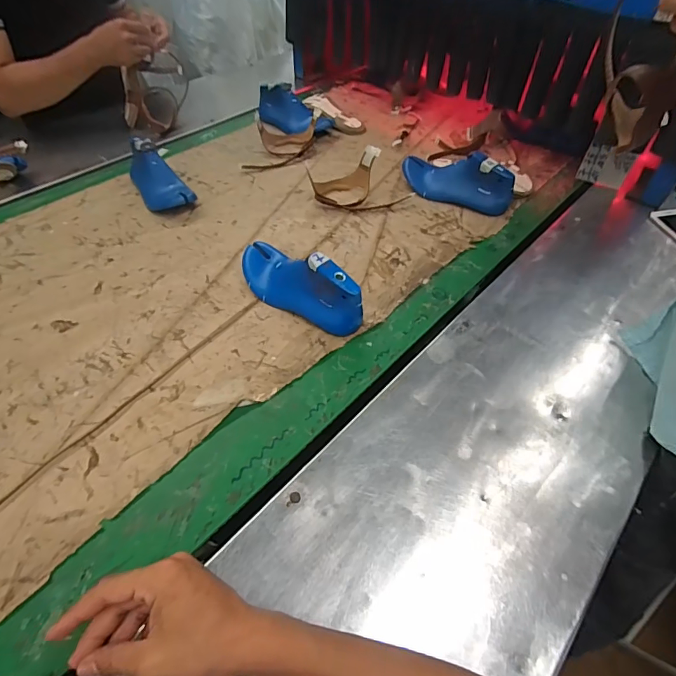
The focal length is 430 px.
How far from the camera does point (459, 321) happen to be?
645mm

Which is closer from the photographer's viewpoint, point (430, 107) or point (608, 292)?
point (608, 292)

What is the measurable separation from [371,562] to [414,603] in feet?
0.17

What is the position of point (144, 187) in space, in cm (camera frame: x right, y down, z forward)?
(-38.2, -29.6, 84.5)

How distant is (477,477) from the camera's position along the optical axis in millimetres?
495

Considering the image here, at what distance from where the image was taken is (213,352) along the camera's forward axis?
0.59 meters

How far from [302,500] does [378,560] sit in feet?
0.32

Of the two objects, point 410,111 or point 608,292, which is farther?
point 410,111

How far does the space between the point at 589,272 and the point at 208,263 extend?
2.093 feet

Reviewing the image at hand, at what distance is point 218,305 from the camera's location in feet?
2.15

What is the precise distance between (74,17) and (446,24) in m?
0.95

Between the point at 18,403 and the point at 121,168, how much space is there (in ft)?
1.96

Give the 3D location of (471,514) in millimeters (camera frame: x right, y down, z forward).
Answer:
(145, 192, 464)

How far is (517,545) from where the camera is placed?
0.44m

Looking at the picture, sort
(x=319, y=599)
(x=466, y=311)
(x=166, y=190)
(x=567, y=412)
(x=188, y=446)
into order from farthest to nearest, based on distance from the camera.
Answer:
(x=166, y=190)
(x=466, y=311)
(x=567, y=412)
(x=188, y=446)
(x=319, y=599)

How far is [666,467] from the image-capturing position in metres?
0.49

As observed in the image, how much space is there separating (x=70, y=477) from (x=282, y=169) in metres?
0.71

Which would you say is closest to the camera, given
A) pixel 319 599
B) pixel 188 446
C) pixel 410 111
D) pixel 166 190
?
pixel 319 599

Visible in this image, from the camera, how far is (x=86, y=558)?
0.42 meters

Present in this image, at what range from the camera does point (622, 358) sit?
0.60 metres

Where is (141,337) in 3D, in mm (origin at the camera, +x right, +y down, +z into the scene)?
(-279, 0, 609)

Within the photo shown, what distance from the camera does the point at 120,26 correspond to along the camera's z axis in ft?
2.96

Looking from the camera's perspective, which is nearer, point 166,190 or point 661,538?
point 661,538
